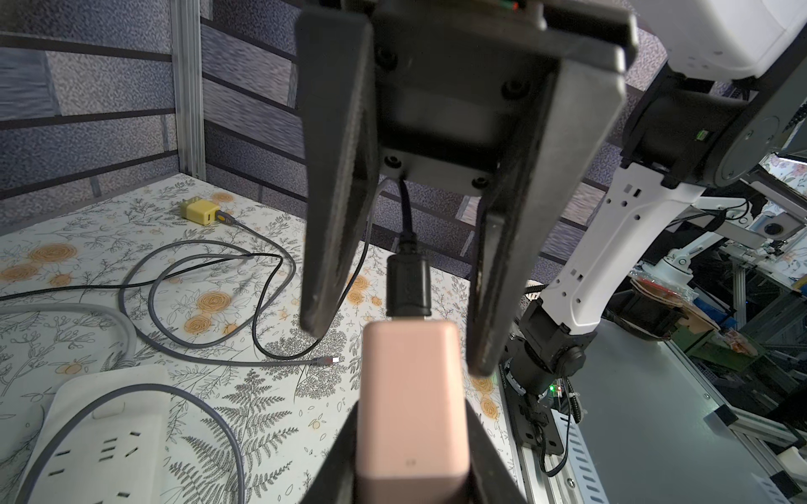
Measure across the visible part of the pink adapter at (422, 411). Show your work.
True size ≈ 2.4 cm
Edge pixels: (358, 411), (465, 411)
Size in the image = 465 - 358 = 107 px
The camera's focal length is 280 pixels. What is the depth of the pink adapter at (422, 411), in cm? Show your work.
Depth = focal length · true size / size in the image = 280 · 2.4 / 107 = 6.3 cm
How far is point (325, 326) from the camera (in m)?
0.085
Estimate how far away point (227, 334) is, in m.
0.355
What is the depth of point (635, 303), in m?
0.719
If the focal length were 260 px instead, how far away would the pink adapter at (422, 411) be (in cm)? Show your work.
Depth = focal length · true size / size in the image = 260 · 2.4 / 107 = 5.8 cm
